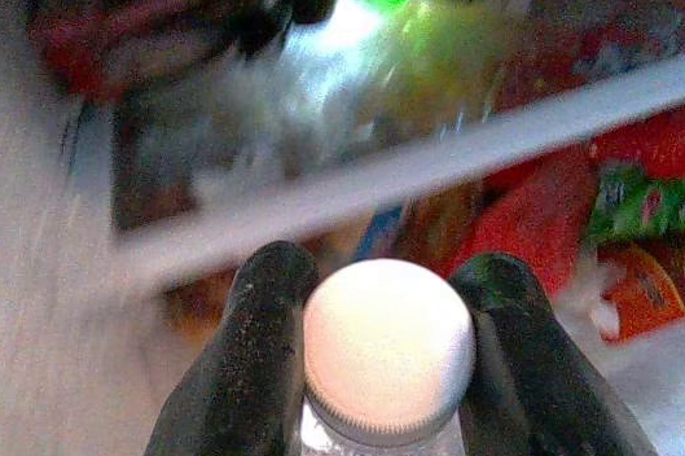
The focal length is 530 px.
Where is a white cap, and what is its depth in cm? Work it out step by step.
Pixel: (390, 341)
Endpoints: (385, 259), (393, 444)
Span in pixels = sqrt((393 - 385)^2 + (444 - 259)^2) = 185 px
Physical span: about 2.9 cm
Distance from the camera = focal length * physical span / span in pixels = 530 * 2.9 / 185 = 8.3 cm
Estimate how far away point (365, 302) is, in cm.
8.4
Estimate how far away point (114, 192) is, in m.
0.32
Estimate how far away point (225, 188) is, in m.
0.38
